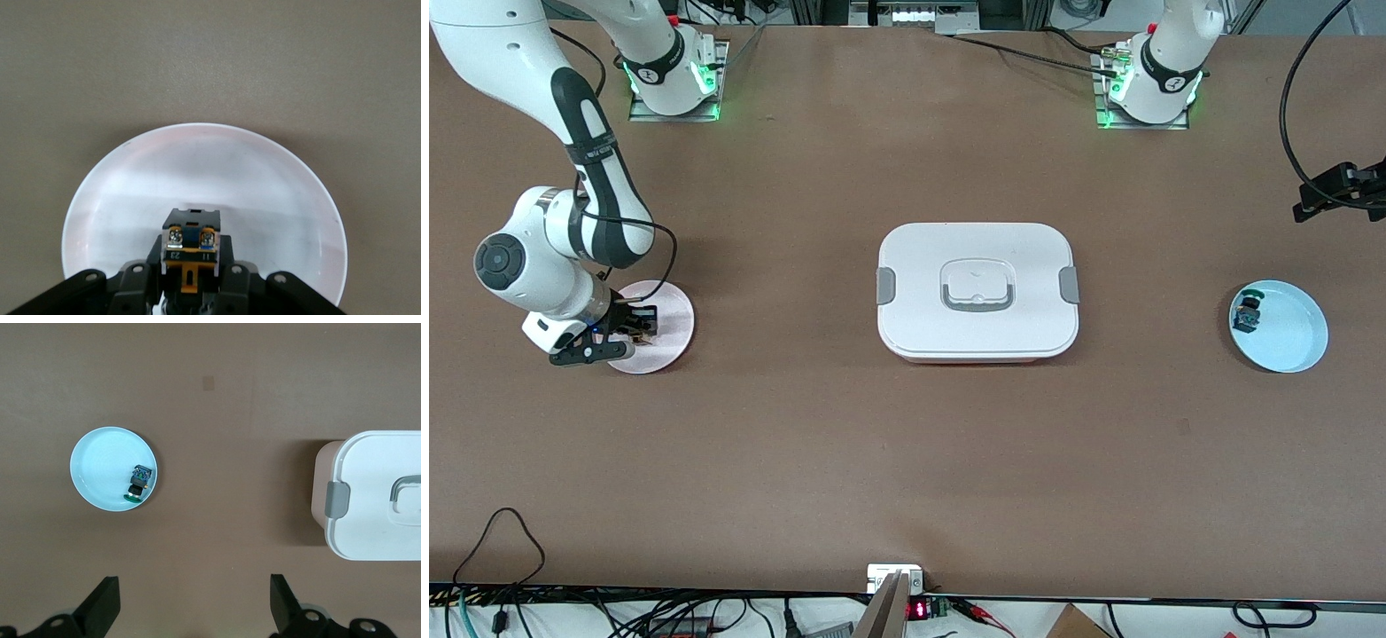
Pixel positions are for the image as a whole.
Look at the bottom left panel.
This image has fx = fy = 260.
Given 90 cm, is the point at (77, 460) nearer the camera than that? Yes
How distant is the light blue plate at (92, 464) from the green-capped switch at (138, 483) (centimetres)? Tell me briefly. roughly 11.5 cm
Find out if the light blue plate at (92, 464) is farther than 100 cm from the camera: No
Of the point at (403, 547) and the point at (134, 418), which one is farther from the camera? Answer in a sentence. The point at (134, 418) is more distant.
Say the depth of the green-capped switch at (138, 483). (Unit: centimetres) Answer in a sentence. The camera is 54.1 cm from the green-capped switch at (138, 483).
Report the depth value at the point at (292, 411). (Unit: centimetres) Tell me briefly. Looks like 55.2 cm.
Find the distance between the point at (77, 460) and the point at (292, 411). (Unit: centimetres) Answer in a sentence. It's about 47.5 cm.
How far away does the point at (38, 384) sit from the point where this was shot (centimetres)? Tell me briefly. 52.2 cm, roughly.
